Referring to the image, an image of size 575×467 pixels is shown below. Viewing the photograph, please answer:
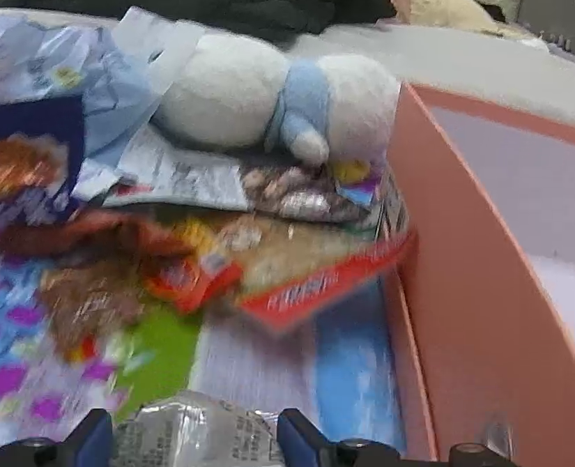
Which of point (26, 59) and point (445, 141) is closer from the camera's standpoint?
point (445, 141)

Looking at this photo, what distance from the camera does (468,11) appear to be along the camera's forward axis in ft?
3.632

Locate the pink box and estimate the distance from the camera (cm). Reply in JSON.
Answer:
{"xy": [498, 284], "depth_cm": 17.3}

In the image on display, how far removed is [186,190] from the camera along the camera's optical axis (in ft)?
1.246

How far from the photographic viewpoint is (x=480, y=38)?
91.4 centimetres

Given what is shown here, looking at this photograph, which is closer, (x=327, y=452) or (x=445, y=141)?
(x=327, y=452)

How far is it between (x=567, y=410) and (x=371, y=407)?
14.1cm

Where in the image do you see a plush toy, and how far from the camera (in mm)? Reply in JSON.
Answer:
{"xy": [254, 95], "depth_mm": 410}

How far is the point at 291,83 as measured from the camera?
426 millimetres

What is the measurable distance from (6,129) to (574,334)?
0.399 meters

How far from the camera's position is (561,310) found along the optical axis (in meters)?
0.351

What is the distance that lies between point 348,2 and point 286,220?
2.131 ft

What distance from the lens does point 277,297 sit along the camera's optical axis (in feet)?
0.863

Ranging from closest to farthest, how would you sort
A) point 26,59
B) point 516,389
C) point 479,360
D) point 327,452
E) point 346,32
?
1. point 327,452
2. point 516,389
3. point 479,360
4. point 26,59
5. point 346,32

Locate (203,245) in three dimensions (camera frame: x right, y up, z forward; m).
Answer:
(-0.053, -0.007, 0.324)

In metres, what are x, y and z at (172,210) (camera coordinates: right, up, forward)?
(-0.079, 0.017, 0.352)

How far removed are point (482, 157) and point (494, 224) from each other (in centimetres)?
20.9

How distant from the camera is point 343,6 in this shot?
859mm

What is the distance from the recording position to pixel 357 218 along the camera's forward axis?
372 mm
